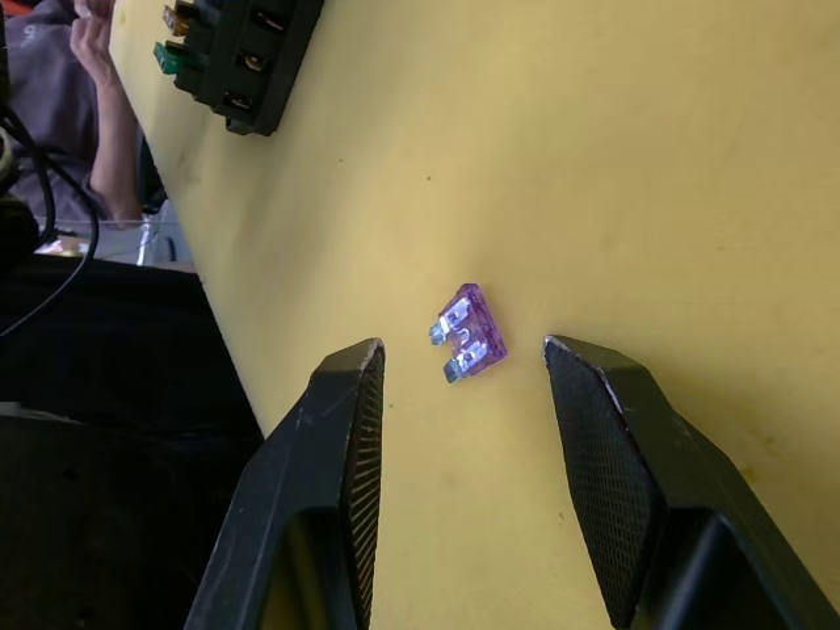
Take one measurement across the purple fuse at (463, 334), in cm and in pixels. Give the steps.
Real size ~ 1.7 cm
Edges: (450, 304), (481, 372)
Apparent size = sqrt((481 - 450)**2 + (372 - 304)**2) = 75 px
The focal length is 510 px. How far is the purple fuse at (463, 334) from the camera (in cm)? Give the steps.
Distance = focal length * real size / apparent size = 510 * 1.7 / 75 = 11.6 cm
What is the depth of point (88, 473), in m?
0.236
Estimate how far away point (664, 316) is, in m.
0.088
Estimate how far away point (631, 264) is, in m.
0.092
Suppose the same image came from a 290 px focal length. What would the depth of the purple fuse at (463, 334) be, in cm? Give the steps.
Distance = focal length * real size / apparent size = 290 * 1.7 / 75 = 6.6 cm
